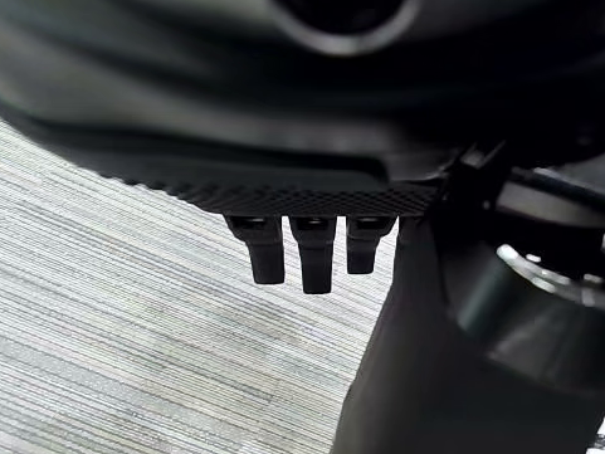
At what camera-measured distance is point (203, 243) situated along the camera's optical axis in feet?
2.105

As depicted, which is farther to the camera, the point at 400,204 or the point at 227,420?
the point at 227,420

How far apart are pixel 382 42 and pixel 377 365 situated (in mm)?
52

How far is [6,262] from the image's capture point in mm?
581

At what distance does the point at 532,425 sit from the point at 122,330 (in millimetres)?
605

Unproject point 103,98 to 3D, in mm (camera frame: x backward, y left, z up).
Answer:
(-59, 27, 18)

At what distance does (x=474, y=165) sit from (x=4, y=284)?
0.671m

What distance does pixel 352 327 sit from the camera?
0.624 metres

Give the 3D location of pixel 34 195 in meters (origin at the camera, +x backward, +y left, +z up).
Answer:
(-0.625, 0.392, 0.044)

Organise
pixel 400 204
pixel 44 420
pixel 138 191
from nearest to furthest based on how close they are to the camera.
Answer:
pixel 400 204 < pixel 44 420 < pixel 138 191

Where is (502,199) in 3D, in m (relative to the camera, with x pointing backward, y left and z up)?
(-0.056, -0.031, 0.004)

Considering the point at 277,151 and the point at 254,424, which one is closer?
the point at 277,151

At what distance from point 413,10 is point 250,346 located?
58.8 centimetres

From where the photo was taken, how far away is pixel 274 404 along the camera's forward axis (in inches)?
22.00

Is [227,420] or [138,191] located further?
[138,191]

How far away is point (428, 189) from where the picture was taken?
7.1 centimetres

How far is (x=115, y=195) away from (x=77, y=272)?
13.1 cm

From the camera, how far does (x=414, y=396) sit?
0.191 feet

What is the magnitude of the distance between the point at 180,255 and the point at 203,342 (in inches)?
5.57

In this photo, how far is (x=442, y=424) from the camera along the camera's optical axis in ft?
0.184

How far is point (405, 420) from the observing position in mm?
60

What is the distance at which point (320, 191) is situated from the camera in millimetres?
79

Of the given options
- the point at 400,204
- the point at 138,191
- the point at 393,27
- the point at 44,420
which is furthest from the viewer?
the point at 138,191
